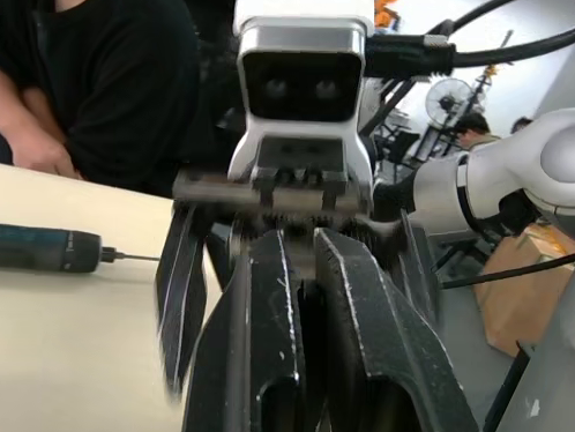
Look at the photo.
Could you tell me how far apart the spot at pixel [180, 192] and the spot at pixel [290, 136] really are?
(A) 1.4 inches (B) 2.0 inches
B
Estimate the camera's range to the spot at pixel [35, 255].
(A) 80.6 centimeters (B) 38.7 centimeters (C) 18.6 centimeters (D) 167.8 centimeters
B
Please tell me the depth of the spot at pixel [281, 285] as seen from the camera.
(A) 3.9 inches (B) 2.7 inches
B
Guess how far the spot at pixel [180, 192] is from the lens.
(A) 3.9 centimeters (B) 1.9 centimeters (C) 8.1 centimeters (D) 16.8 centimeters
D
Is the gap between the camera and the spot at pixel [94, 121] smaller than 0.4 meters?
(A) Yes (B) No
B
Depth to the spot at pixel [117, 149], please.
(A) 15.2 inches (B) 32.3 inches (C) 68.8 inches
B
